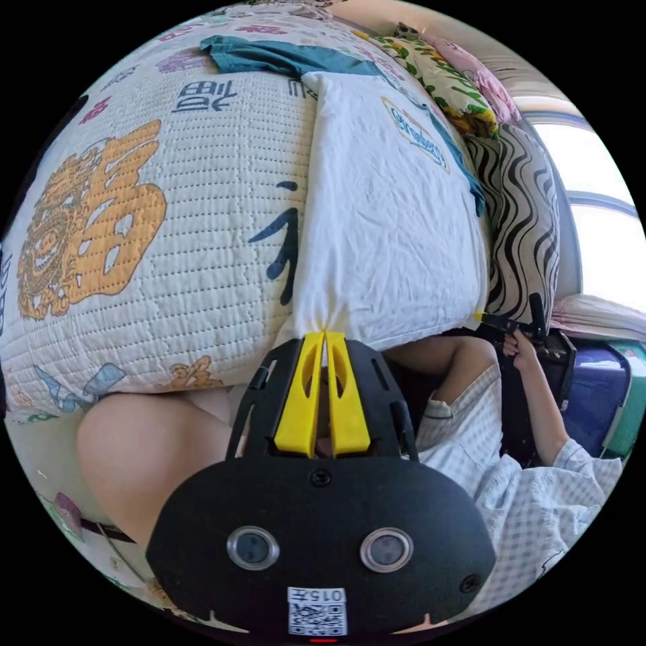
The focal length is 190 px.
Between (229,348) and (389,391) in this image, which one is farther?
(229,348)

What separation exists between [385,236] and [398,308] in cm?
8.7

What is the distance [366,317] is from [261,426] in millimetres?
153

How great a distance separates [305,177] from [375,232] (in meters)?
0.089

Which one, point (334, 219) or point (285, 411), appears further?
point (334, 219)

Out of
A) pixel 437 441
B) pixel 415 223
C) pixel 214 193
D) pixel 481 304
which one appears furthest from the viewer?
pixel 481 304

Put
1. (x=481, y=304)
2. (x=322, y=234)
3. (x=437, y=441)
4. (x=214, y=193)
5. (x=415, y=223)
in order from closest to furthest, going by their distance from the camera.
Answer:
(x=214, y=193) → (x=322, y=234) → (x=415, y=223) → (x=437, y=441) → (x=481, y=304)

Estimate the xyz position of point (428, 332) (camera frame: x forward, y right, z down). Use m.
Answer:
(0.293, 0.174, 0.006)

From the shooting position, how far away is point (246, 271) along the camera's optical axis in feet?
0.400

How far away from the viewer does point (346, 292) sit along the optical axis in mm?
170

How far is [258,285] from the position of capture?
0.128m

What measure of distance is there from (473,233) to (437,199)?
237mm

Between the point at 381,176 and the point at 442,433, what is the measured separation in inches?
18.54

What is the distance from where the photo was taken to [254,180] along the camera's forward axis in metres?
0.114

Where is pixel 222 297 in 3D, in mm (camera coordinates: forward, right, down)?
(117, -71, -22)

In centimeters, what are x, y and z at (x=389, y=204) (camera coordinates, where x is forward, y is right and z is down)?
(18.4, 7.3, -14.4)

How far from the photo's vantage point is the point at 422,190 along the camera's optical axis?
21.6cm

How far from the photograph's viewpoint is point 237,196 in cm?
11.0

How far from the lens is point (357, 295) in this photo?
18.0 cm

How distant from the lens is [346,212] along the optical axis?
0.156m

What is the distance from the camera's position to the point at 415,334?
270 mm

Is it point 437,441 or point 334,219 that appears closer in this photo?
point 334,219

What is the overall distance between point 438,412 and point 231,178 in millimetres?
523
